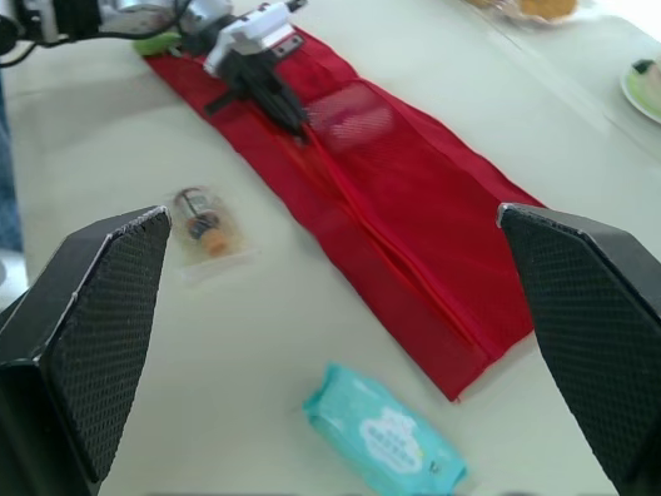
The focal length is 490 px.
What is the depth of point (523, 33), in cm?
63.3
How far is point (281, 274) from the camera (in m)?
0.390
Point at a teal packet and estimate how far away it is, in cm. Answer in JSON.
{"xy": [388, 442], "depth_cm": 28.9}
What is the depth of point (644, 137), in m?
0.520
